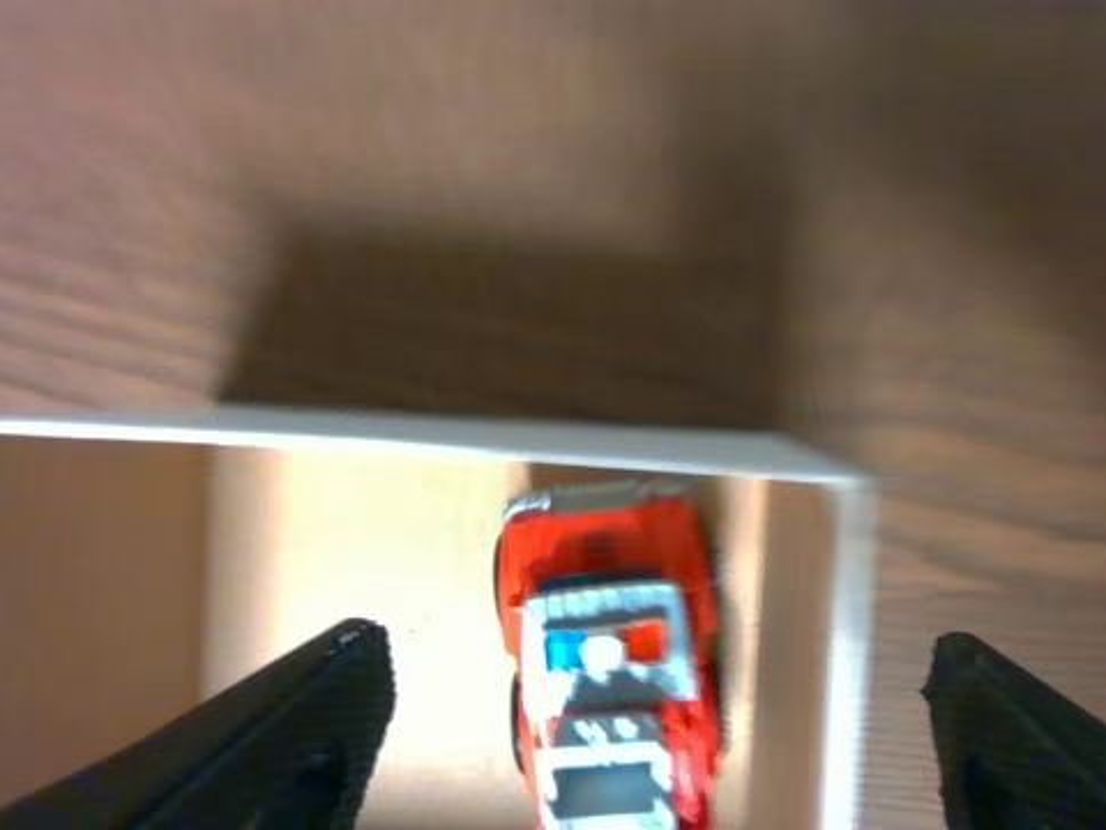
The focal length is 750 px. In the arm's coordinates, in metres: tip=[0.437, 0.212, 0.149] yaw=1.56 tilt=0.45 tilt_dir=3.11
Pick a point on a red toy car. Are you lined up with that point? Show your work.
Red toy car: at (602, 568)
Where the gripper would land: (651, 551)
Offset right in the picture ≈ -0.014 m
Offset up in the picture ≈ -0.004 m
Picture right, in the arm's axes = (cos(yaw), sin(yaw)) = (cos(1.56), sin(1.56)) = (0.011, 1.000)
Picture up, in the arm's axes = (-sin(yaw), cos(yaw)) = (-1.000, 0.011)
Move = offset right × picture right + offset up × picture up = -0.014 × (0.011, 1.000) + (-0.004) × (-1.000, 0.011) = (0.004, -0.014) m
Target = tip + move = (0.437, 0.212) + (0.004, -0.014) = (0.441, 0.198) m
Distance to move = √(0.004² + (-0.014)²) = 0.015 m
Lined up (within 0.02 m)? 0.015 < 0.02, so yes
